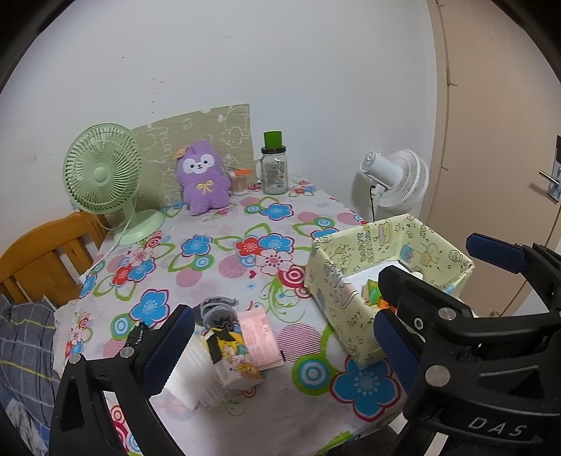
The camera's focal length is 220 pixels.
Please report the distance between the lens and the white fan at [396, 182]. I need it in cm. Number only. 74.4
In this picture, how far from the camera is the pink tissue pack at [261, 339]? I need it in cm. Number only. 26.0
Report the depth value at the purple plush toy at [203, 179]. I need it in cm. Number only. 54.4
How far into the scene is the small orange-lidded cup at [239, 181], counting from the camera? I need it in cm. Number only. 62.9
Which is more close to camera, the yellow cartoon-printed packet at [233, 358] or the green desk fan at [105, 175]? yellow cartoon-printed packet
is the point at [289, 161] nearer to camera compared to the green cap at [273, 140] no
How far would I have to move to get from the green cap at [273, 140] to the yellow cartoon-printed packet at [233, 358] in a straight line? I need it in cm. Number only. 54.1
